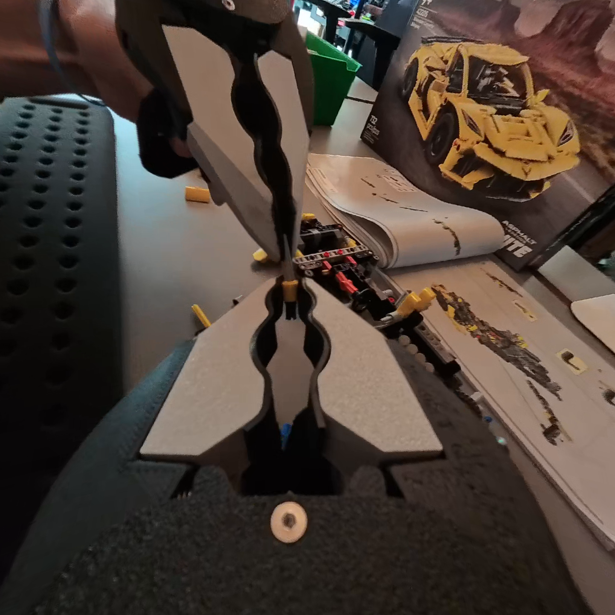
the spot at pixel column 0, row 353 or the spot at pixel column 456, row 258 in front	The spot at pixel column 0, row 353
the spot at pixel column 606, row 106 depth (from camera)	33 centimeters
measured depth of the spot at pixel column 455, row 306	32 centimeters
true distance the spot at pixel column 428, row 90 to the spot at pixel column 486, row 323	38 centimeters
